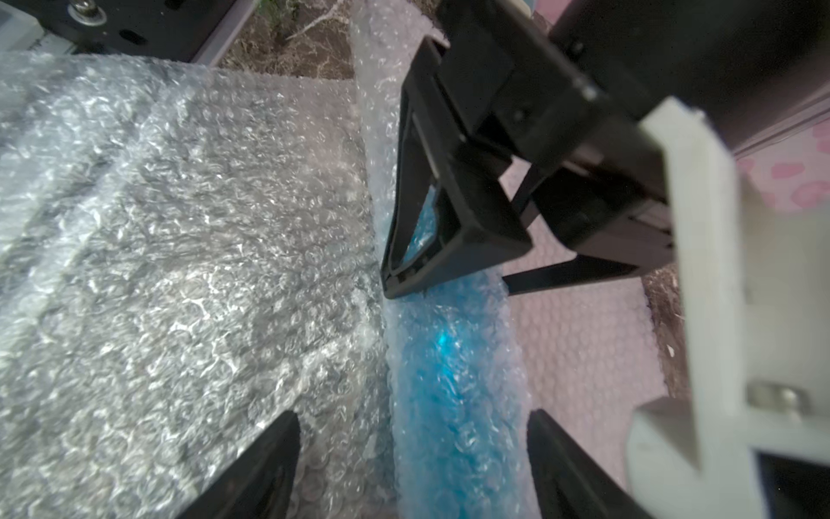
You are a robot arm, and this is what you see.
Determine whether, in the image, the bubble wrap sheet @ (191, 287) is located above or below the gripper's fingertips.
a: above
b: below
a
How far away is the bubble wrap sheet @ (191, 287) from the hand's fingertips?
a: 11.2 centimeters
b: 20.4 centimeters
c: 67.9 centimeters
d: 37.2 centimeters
a
